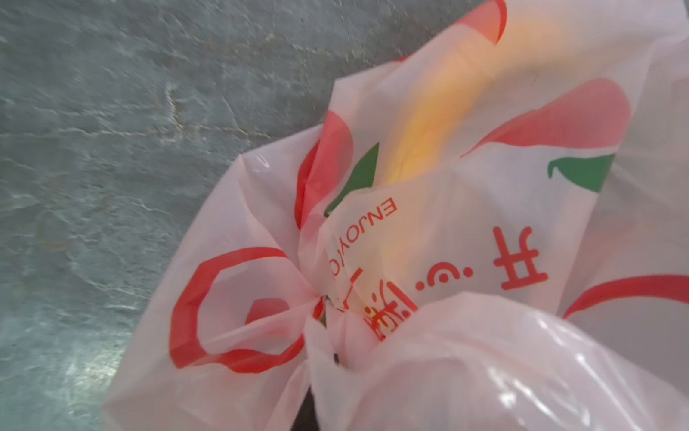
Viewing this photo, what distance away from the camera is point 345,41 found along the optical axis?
0.145 meters

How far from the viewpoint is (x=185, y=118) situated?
0.122m

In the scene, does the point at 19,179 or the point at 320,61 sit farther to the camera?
the point at 320,61

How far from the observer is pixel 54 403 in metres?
0.111

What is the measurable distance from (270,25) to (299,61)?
0.019m

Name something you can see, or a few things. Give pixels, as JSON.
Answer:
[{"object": "banana", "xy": [432, 105]}]

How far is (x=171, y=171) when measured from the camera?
0.121 metres

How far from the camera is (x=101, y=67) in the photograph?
0.111m

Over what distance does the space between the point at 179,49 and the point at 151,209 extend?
0.062 metres

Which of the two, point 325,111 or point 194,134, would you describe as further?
point 325,111

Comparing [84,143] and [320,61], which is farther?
[320,61]

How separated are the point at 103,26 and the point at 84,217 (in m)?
0.068

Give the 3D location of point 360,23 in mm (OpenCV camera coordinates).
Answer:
(9, -93, 147)

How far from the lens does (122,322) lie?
4.62 inches

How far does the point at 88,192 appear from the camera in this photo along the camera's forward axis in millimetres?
112

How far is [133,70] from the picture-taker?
115mm

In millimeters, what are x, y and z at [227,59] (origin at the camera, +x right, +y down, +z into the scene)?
(-50, -64, 126)
